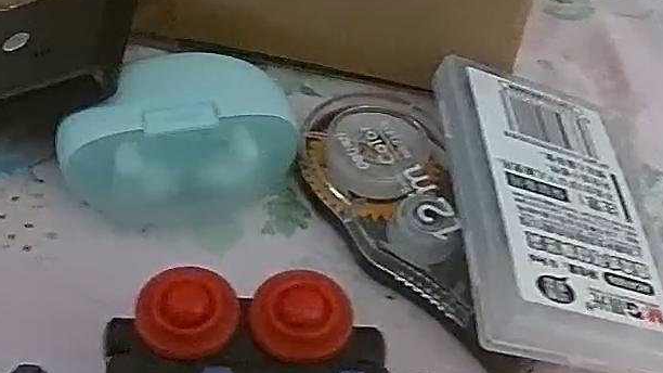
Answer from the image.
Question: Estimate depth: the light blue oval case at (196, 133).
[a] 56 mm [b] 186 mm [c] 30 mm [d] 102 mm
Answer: b

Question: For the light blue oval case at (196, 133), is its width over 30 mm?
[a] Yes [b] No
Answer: a

